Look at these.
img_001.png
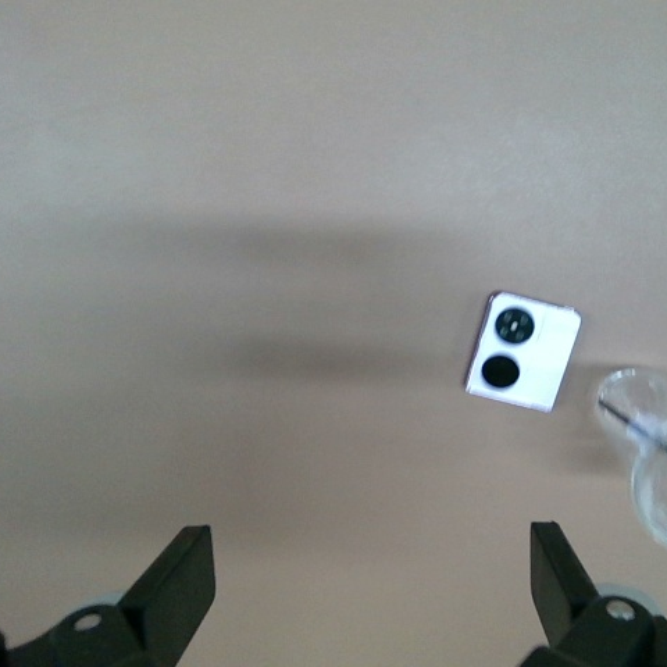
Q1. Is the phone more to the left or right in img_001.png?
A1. right

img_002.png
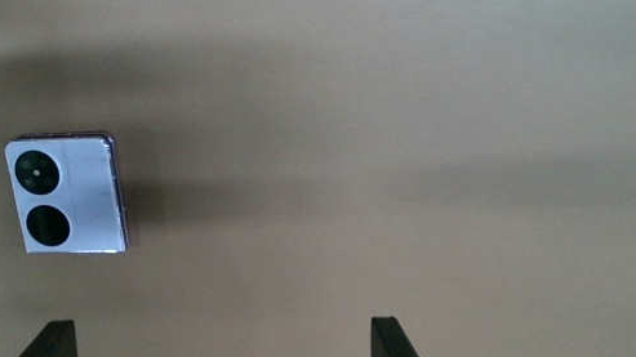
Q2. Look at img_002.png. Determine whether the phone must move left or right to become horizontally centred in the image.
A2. right

